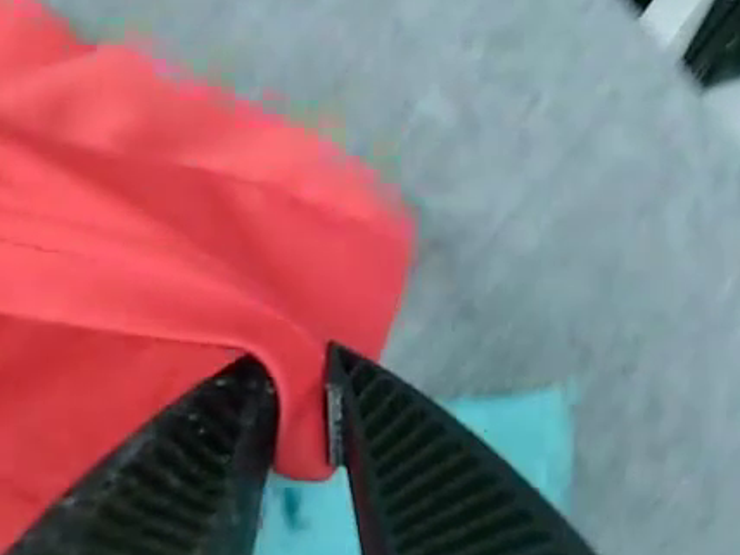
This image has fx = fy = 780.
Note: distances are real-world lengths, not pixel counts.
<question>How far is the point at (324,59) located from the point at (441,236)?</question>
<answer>roughly 84 mm</answer>
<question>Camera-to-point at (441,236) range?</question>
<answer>roughly 319 mm</answer>
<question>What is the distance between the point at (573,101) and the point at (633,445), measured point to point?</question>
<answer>roughly 156 mm</answer>
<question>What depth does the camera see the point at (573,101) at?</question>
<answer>roughly 343 mm</answer>
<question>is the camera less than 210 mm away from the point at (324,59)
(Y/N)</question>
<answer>N</answer>
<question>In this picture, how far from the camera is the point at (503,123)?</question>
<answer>roughly 330 mm</answer>
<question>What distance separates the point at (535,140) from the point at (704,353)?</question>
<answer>roughly 133 mm</answer>
